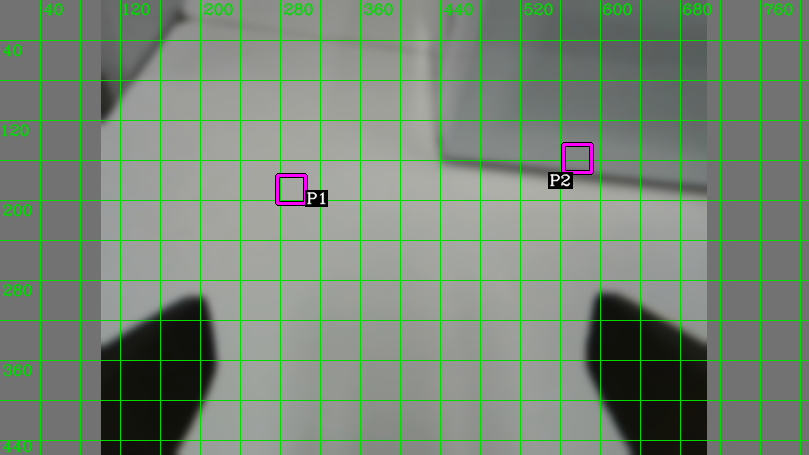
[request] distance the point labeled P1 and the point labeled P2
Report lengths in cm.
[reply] 19.5
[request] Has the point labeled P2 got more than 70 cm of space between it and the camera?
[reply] No
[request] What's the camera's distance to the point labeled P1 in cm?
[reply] 36.4
